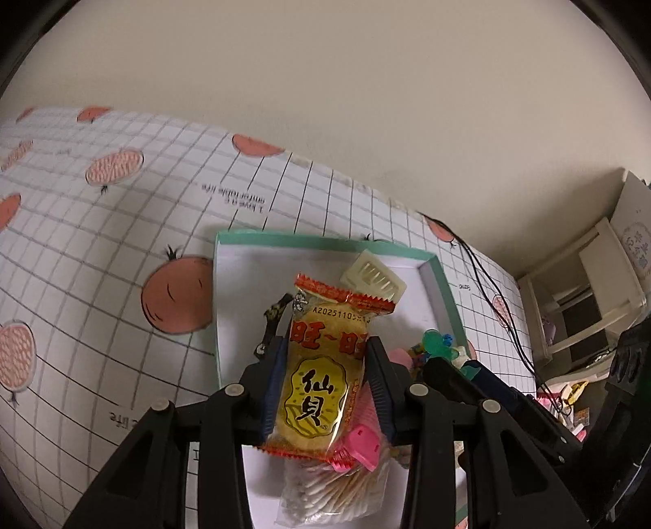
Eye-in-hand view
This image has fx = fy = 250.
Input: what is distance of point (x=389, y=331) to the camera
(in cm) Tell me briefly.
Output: 22.3 cm, roughly.
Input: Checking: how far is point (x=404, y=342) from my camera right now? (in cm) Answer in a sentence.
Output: I'd estimate 22.5 cm.
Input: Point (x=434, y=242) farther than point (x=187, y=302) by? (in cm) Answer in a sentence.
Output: My estimate is 16.9 cm.
